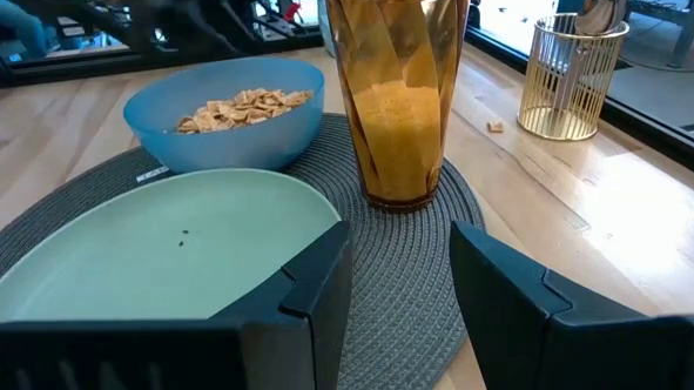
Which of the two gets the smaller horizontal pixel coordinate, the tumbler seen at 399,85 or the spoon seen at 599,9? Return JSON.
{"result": "the tumbler"}

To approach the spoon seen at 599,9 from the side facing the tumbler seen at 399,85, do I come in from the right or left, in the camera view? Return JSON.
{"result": "left"}

